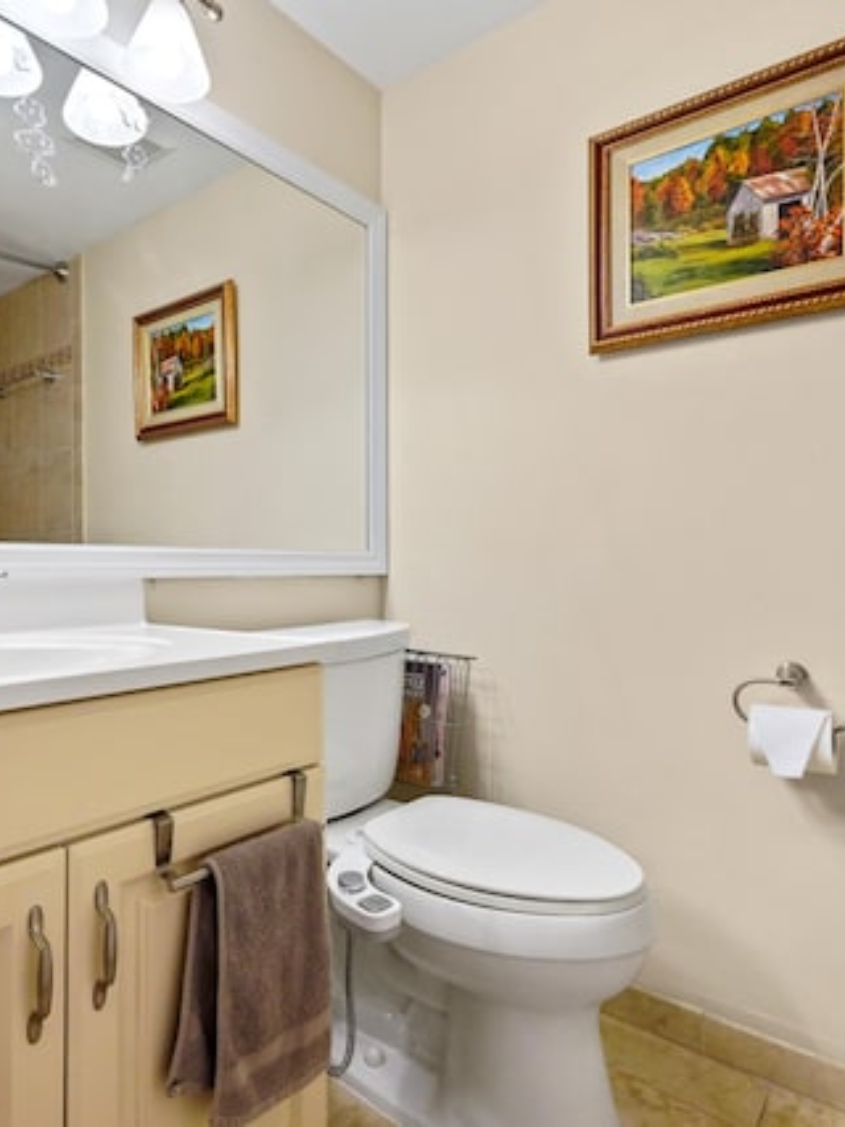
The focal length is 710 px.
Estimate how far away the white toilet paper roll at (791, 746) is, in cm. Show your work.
Opposite edges: (747, 741), (836, 741)
True span ~ 14.8 cm
Apparent span = 836 - 747 = 89 px
Depth = focal length * true span / apparent span = 710 * 14.8 / 89 = 118.1 cm
